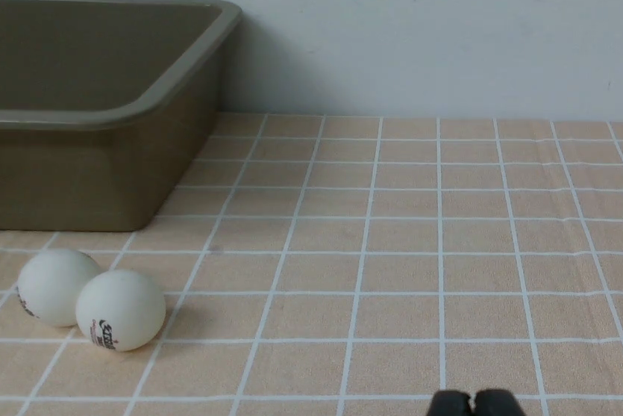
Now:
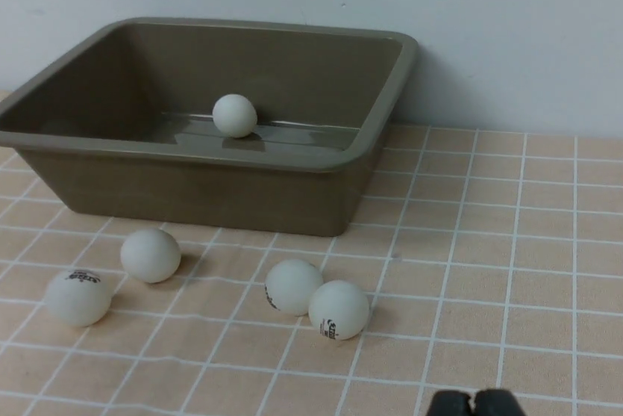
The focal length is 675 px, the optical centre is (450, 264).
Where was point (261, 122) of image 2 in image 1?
hidden
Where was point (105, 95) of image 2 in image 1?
out of view
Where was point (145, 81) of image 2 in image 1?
out of view
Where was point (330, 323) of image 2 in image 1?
[103, 324]
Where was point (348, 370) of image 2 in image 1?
[134, 388]
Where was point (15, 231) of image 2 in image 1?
out of view
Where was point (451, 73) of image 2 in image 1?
[287, 48]
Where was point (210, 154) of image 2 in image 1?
out of view
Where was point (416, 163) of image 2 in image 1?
[249, 150]
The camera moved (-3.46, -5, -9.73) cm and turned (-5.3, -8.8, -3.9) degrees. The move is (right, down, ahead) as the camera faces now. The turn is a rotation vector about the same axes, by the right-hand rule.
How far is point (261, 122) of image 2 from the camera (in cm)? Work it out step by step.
Match in image 1: hidden, so can't triangulate
Depth by eye ≈ 67.7 cm
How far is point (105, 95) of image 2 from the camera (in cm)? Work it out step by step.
Match in image 1: out of view, so can't triangulate
Depth by eye ≈ 61.4 cm
